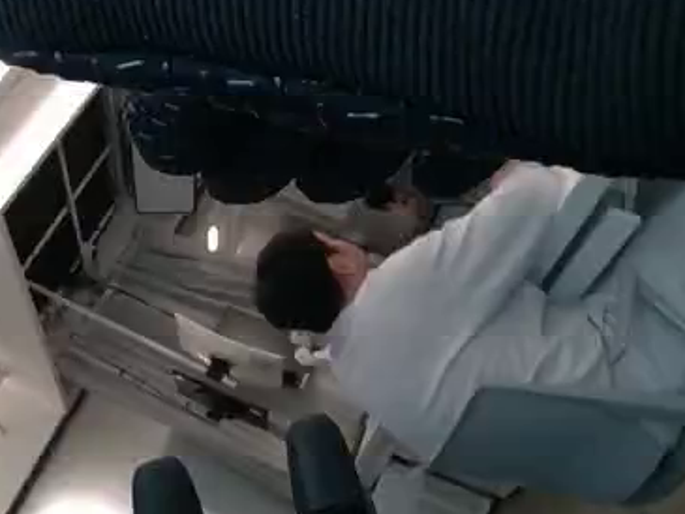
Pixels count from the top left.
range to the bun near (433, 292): Can't see any bun
